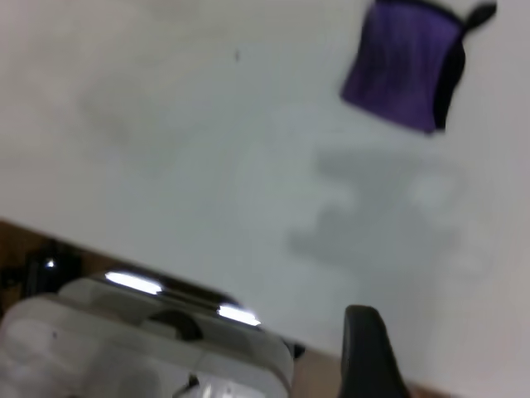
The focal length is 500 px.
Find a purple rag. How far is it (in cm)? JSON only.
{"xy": [405, 67], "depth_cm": 48.1}
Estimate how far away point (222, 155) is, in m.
0.52
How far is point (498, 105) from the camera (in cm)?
48.5
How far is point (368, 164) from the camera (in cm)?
50.2
